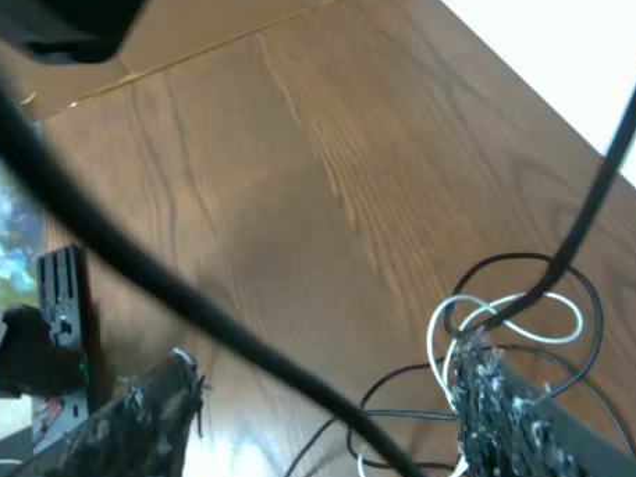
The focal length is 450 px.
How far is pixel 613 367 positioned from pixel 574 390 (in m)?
0.05

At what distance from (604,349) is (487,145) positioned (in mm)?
313

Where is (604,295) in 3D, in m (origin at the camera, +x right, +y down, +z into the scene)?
(0.331, 0.066, 0.517)

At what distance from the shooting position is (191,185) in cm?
72.2

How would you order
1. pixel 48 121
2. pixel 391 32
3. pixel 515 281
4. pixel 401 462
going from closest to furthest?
pixel 401 462 → pixel 515 281 → pixel 391 32 → pixel 48 121

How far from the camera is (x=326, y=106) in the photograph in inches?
29.75

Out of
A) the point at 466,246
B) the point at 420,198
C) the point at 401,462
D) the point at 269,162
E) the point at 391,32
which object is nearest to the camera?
the point at 401,462

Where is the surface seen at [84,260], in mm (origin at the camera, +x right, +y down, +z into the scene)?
(-355, 34, 685)

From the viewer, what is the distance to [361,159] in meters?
0.68

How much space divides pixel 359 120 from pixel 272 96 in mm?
173

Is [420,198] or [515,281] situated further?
[420,198]

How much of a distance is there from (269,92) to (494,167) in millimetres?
406

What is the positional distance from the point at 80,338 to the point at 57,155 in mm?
406

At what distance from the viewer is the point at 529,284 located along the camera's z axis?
54.0 cm

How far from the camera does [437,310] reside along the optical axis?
0.54 metres

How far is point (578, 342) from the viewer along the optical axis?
1.632 ft

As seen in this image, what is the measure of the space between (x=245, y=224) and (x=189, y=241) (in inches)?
3.40

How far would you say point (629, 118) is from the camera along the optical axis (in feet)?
1.76

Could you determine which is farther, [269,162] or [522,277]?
[269,162]

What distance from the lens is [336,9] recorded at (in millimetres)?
890

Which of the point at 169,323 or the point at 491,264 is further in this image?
the point at 169,323

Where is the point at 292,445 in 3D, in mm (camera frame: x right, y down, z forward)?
(-28, 229, 499)

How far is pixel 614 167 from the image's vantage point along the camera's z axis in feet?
1.90
